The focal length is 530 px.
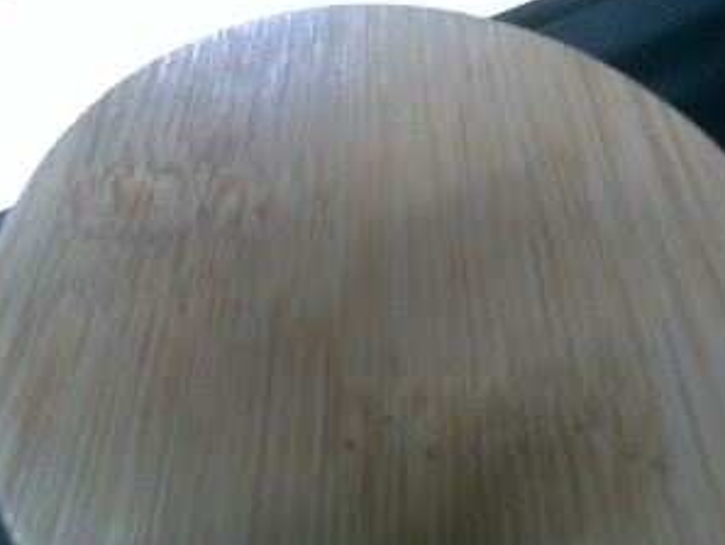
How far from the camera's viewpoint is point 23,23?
0.209 metres

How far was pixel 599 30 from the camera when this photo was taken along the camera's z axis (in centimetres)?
20.6

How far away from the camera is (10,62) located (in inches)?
7.81

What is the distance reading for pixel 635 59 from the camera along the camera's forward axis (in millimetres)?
200

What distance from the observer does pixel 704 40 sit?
0.680 ft

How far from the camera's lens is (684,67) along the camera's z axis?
20.0 centimetres
